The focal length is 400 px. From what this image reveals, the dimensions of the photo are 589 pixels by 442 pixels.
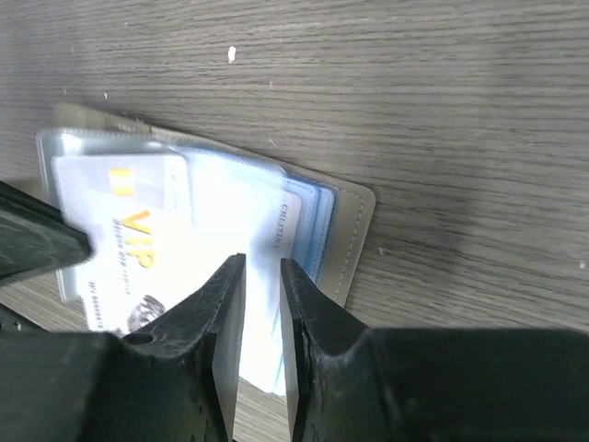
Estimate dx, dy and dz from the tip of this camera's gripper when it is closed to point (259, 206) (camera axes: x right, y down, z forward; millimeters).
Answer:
(0, -23, 5)

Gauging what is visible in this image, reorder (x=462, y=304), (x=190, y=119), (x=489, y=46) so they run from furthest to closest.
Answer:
(x=190, y=119) → (x=462, y=304) → (x=489, y=46)

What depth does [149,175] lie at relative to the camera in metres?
0.162

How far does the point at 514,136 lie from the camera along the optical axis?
0.115 m

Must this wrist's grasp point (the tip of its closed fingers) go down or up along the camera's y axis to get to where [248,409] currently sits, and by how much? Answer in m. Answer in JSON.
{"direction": "down", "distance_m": 0.077}

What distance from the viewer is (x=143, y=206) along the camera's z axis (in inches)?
6.55

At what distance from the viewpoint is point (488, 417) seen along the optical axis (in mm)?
31

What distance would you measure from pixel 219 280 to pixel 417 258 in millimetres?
67

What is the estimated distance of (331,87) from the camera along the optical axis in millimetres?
137

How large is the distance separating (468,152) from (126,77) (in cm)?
15.2

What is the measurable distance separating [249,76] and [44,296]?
0.233 meters

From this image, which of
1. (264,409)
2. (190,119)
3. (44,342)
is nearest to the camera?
(44,342)

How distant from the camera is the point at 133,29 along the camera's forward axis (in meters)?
0.173

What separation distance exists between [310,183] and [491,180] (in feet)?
0.189

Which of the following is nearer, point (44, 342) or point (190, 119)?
point (44, 342)

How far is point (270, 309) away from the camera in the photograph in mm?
164

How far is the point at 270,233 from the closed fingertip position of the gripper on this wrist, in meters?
0.014

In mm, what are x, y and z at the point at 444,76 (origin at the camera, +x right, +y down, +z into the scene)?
(44, -43, 120)

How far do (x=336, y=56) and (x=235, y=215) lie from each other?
69 mm

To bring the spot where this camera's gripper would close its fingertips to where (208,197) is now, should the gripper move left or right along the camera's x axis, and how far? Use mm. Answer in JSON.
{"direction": "left", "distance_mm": 22}

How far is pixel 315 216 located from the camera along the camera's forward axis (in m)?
0.147

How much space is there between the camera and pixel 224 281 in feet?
0.378

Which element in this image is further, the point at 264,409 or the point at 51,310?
the point at 51,310

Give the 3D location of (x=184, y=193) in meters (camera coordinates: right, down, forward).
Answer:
(-0.046, -0.011, 0.165)

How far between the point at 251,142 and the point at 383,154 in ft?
0.174

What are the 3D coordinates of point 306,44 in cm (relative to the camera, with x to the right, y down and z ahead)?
(0.4, -6.1, 13.7)

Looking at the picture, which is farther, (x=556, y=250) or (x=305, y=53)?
(x=305, y=53)
